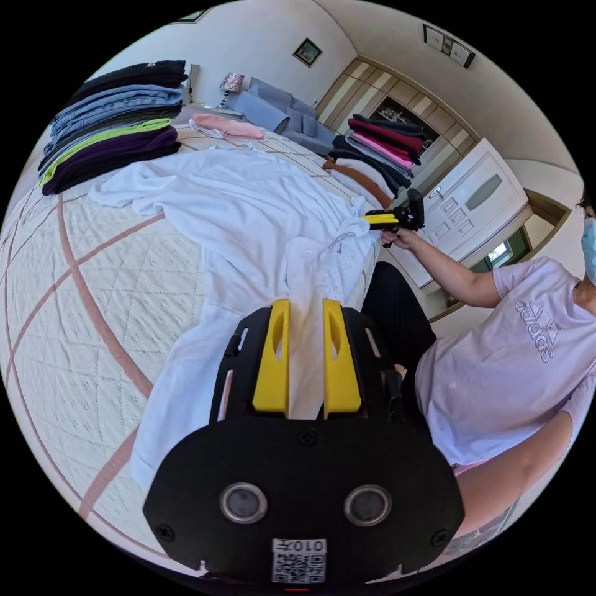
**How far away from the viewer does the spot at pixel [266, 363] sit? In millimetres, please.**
78 millimetres

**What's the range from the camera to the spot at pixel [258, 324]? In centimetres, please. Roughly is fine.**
10 centimetres

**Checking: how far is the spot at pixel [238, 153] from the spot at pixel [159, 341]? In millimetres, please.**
519 millimetres

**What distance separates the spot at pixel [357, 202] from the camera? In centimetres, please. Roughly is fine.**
57 centimetres

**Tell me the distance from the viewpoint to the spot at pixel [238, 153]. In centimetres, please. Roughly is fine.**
36 centimetres

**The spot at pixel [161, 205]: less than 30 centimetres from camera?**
yep

